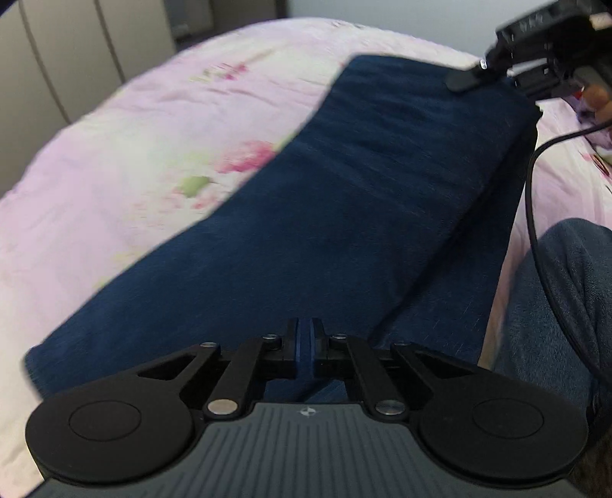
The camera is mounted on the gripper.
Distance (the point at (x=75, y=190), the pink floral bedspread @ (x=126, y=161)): 0.13 meters
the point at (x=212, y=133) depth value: 0.41 meters
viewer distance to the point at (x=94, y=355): 0.20 meters
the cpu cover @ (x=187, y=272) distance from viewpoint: cpu cover not found
